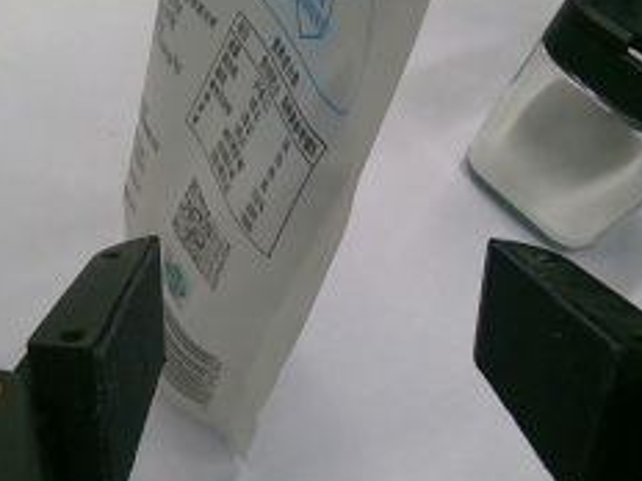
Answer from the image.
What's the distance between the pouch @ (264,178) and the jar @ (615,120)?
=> 16.9 centimetres
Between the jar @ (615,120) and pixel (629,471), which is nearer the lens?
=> Pixel (629,471)
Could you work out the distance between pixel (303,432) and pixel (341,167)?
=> 10.7 centimetres
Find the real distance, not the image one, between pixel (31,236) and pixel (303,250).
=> 12.7 centimetres
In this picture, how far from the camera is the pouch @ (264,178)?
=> 11.2 centimetres
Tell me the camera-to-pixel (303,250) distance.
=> 11.0 centimetres
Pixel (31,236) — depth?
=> 19.4 centimetres
